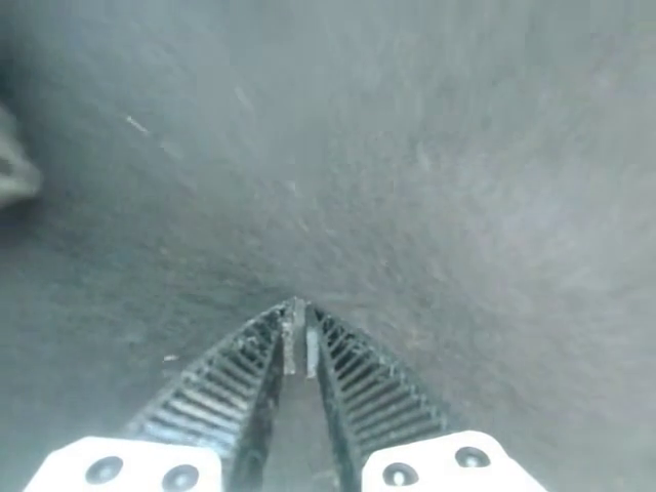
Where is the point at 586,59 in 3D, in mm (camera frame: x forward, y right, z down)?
(118, 63, -48)

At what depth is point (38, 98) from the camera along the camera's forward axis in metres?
0.123

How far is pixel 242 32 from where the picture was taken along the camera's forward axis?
11.8 centimetres

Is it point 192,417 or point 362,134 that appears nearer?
point 192,417

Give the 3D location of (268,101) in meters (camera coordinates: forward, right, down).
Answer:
(0.121, -0.018, -0.038)

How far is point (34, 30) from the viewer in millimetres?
119

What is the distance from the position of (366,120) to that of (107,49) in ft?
0.228

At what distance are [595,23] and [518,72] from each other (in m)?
0.022

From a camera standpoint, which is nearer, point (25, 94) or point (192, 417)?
point (192, 417)

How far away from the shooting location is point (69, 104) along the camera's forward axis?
12.3cm

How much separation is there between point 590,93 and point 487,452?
0.094 metres

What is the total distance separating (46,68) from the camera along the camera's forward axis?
0.121 m

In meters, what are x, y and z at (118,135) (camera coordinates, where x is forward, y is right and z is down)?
(0.125, -0.059, -0.030)

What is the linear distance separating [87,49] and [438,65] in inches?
3.57

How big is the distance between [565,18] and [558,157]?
3.4cm

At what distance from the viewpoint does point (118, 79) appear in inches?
4.77

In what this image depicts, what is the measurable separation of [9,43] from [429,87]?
0.363 feet

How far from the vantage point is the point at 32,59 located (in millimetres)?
121

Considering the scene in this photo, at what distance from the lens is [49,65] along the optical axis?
121 mm

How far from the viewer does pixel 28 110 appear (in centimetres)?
12.4
